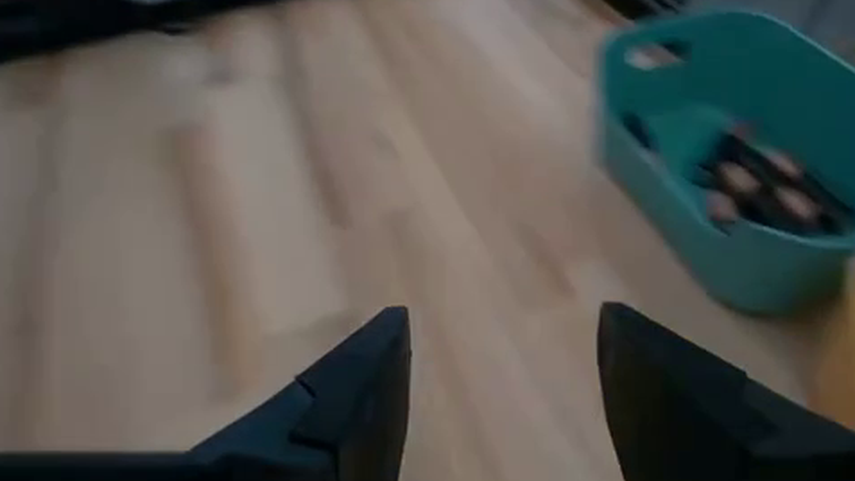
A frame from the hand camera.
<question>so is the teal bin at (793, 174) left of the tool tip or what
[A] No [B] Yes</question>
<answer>A</answer>
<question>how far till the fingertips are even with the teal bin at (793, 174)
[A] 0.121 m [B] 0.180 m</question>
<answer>B</answer>
